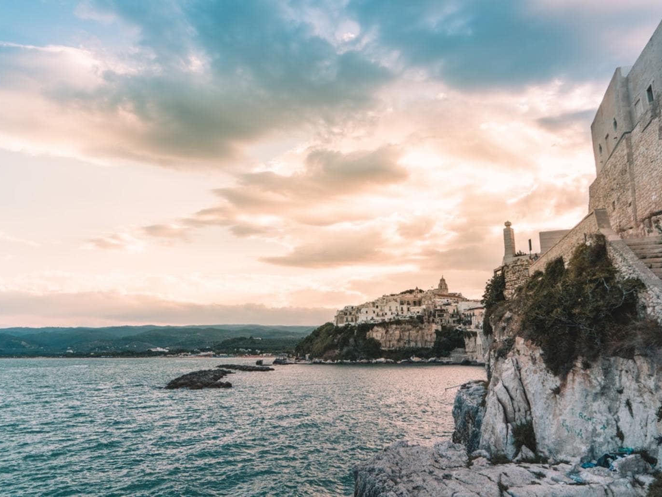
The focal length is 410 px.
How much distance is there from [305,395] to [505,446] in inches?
1608

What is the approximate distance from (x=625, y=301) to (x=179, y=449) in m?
27.4

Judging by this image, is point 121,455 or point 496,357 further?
point 121,455

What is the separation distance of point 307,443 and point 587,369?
1971 cm

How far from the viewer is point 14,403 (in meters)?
53.9

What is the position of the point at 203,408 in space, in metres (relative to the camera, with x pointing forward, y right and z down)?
(46.52, -14.09, 17.75)

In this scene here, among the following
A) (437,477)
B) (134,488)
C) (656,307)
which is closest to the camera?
(656,307)

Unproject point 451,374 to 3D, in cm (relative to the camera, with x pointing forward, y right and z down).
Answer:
(7896, 2330, 2433)

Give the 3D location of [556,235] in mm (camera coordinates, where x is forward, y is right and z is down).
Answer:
(31678, 17674, -1012)

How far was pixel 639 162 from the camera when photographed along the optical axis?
20.9m

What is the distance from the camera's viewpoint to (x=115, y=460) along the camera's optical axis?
26.1m

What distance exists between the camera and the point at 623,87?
2293 cm

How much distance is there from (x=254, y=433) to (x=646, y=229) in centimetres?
2946

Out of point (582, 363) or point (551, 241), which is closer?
point (582, 363)

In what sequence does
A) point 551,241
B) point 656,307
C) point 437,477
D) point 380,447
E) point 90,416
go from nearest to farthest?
point 656,307 < point 437,477 < point 380,447 < point 551,241 < point 90,416

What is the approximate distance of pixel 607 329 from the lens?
14.2m

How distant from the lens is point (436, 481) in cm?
1447

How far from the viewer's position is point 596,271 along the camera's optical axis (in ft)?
53.1

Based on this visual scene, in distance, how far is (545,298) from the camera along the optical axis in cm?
1762

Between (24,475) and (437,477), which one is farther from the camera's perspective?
(24,475)

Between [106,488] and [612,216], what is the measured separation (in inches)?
1224

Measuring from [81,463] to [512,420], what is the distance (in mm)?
24761

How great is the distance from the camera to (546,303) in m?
17.2
